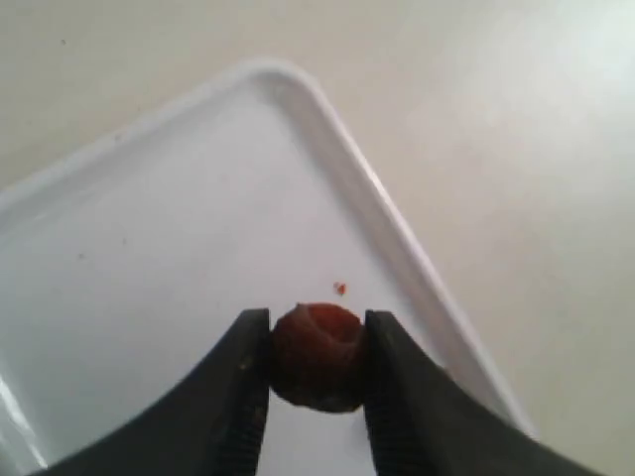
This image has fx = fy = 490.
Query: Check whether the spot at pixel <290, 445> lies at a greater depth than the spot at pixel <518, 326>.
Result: no
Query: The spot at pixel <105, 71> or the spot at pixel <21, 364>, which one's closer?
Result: I'd say the spot at pixel <21, 364>.
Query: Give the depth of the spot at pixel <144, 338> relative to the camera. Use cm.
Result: 21 cm or so.
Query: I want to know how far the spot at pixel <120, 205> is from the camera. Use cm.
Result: That's 22 cm.
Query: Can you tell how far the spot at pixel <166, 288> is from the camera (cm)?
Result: The depth is 22 cm.
